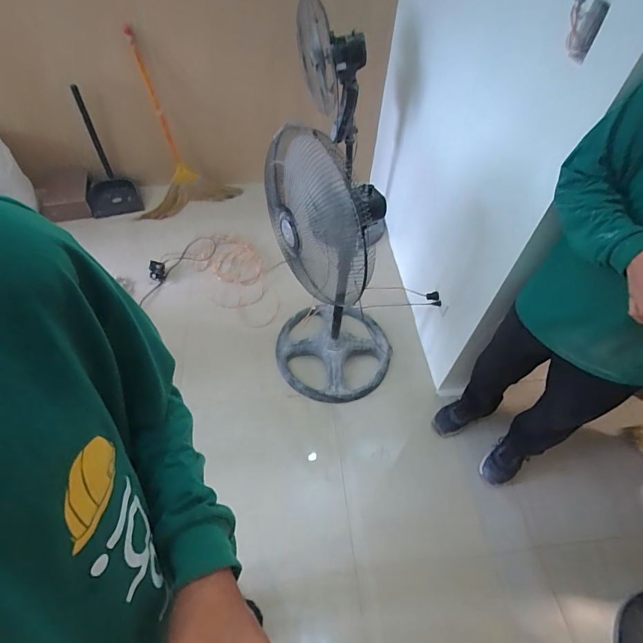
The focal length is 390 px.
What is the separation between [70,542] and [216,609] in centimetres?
15.0

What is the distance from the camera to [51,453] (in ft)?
0.674

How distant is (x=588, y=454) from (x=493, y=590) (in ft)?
2.511

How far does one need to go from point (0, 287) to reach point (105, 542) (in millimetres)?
174

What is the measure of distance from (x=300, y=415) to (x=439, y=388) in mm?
576

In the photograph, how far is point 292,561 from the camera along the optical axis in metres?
1.314

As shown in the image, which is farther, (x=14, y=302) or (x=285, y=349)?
(x=285, y=349)

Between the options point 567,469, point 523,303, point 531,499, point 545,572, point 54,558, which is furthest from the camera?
point 567,469

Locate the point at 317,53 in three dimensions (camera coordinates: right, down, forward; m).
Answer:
(-0.019, -1.133, 1.663)

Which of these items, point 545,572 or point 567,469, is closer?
point 545,572

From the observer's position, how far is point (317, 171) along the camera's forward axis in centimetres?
93.6

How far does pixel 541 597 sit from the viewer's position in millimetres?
1211

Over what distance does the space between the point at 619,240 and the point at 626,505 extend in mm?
1302

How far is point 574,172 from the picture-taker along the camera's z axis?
763 mm

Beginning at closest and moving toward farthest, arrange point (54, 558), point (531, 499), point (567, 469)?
point (54, 558), point (531, 499), point (567, 469)

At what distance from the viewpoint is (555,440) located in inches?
50.11

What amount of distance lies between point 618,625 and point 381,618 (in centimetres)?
73.0

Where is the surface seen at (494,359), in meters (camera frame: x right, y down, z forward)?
(0.544, 0.118, 1.235)

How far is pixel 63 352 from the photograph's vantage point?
0.213 meters

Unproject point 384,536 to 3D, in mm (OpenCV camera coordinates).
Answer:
(218, 740, 1355)

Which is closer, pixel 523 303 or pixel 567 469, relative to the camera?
pixel 523 303

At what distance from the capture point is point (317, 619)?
46.97 inches

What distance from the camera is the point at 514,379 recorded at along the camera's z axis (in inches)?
48.55
